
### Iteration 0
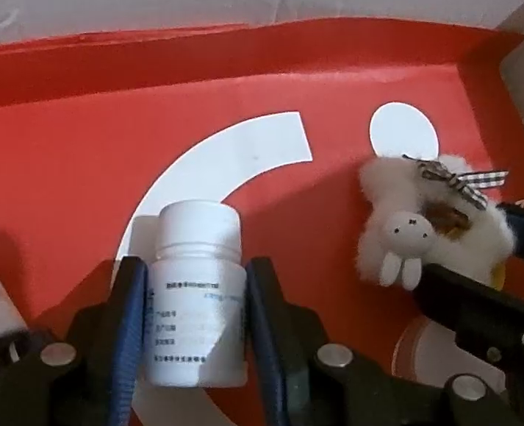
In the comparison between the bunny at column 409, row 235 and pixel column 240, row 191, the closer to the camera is the bunny at column 409, row 235.

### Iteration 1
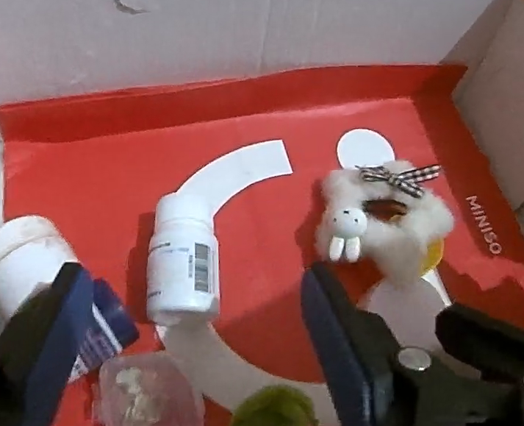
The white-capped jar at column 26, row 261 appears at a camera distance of 0.140 m.
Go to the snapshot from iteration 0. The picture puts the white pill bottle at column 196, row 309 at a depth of 0.109 m.
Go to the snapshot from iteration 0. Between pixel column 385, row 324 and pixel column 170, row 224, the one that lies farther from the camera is pixel column 385, row 324.
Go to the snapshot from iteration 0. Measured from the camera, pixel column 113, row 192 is 0.137 m away.
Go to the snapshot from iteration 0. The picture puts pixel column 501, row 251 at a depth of 0.130 m.
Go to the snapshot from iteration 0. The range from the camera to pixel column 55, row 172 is 0.133 m.
